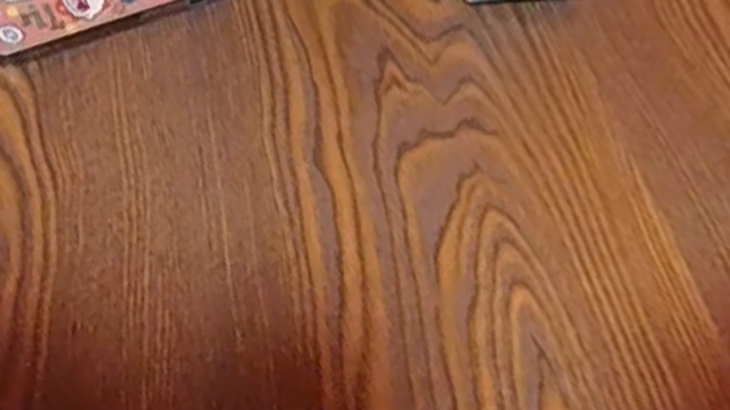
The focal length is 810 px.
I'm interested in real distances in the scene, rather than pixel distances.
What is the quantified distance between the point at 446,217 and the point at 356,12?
135mm

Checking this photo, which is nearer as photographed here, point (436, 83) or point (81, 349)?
point (81, 349)

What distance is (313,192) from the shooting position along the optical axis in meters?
0.367

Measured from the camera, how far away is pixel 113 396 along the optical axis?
292 mm

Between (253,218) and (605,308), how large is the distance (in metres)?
0.152

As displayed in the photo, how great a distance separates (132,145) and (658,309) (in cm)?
23.8

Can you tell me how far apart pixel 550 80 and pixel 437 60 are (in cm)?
5.6

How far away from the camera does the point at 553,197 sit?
0.385 metres

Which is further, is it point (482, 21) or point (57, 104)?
point (482, 21)

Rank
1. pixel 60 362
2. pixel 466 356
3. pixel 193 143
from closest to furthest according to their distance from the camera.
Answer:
pixel 60 362
pixel 466 356
pixel 193 143

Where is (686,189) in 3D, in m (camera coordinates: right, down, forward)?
(0.142, -0.005, 0.397)

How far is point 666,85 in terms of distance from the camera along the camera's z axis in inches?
17.14

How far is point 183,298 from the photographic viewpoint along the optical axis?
32.7cm

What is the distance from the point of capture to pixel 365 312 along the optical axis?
334 mm

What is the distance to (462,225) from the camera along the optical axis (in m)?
0.368

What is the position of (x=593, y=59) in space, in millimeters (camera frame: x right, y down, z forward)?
(111, -71, 442)

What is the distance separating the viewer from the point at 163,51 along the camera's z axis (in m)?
0.407

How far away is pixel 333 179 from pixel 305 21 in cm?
10.1

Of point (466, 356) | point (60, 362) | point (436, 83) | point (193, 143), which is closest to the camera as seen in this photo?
point (60, 362)

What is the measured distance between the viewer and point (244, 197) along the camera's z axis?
361 millimetres

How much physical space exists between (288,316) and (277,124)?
0.102m

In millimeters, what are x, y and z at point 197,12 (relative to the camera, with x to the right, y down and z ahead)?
(-87, -98, 422)

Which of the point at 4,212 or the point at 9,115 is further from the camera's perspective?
the point at 9,115
